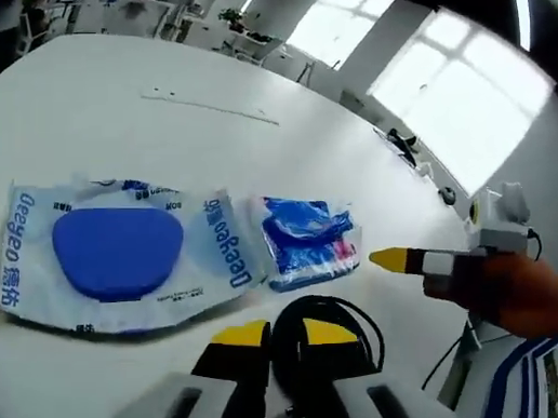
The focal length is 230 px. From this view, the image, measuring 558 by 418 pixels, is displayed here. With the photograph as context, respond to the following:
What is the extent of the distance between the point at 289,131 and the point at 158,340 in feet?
1.458

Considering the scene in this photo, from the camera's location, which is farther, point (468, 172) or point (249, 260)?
point (468, 172)

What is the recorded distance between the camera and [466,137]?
1686mm

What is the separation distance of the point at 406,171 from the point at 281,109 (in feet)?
2.399

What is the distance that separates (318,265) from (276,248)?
0.053 meters

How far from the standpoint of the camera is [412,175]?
3.328ft

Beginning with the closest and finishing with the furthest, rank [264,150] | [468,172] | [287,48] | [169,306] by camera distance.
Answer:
[169,306] < [264,150] < [468,172] < [287,48]

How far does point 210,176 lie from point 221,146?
0.234 feet

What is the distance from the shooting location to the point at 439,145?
1.940 metres

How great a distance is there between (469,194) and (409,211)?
1.952 m

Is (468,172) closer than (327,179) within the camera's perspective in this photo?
No

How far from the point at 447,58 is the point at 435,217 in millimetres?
2461

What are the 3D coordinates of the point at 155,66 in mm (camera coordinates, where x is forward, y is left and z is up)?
(401, 293, 340)

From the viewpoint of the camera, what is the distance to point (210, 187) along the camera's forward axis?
23.8cm

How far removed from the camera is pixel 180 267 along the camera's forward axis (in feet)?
0.502

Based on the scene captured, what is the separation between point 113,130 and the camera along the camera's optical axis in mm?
215

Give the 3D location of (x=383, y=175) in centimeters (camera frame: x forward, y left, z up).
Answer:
(64.5, -32.0, 10.6)

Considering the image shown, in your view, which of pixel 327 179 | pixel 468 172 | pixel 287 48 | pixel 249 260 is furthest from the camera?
pixel 287 48

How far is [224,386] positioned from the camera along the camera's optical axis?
0.168 feet

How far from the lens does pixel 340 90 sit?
1.555 m

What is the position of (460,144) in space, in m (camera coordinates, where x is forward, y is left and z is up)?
(1.752, -1.877, 0.711)

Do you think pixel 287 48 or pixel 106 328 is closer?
pixel 106 328

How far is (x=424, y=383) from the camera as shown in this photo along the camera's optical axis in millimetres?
181
